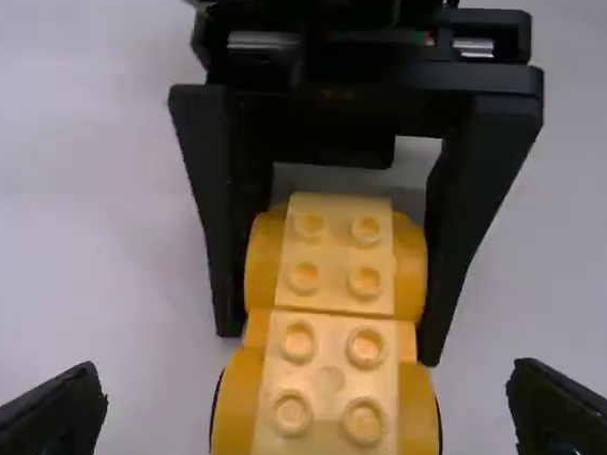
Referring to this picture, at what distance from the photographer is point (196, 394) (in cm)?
13.7

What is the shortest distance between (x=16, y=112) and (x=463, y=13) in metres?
0.217

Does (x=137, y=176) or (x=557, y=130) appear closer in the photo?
(x=137, y=176)

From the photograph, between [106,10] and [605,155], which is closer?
[605,155]

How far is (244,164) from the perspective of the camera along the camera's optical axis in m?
0.130

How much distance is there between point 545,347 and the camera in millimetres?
148

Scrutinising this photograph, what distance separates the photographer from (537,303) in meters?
0.158

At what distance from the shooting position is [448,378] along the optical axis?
0.463 feet

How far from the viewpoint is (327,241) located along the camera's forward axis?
0.125 m

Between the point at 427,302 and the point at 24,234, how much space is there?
0.161 metres

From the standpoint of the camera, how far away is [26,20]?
0.266 m

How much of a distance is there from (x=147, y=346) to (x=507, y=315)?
0.433 ft

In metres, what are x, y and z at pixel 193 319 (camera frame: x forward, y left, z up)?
(0.152, 0.040, -0.034)

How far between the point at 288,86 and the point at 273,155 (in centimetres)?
5.3

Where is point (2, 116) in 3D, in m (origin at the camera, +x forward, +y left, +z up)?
(0.214, 0.155, 0.057)

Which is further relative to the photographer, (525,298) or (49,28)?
(49,28)

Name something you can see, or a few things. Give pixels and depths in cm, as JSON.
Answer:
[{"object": "yellow car", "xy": [328, 389], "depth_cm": 10.2}, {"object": "bumps", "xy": [366, 348], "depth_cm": 10.8}]

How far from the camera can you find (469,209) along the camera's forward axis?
4.57 inches
